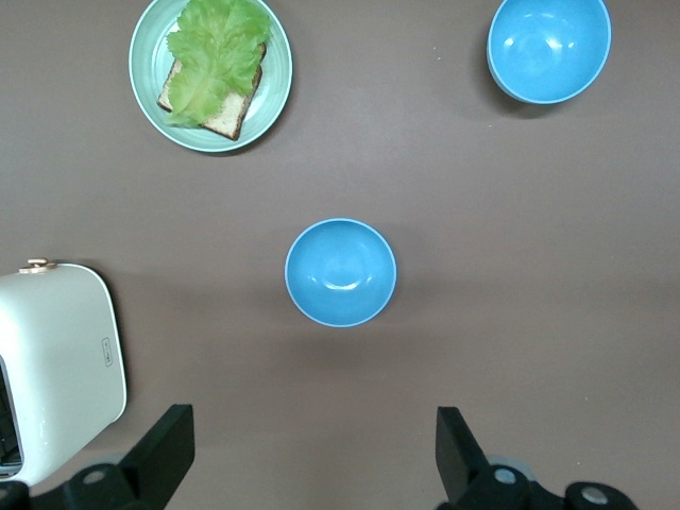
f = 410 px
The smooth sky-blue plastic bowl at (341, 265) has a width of 137 millimeters.
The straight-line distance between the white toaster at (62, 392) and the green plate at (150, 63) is 409 millimeters.
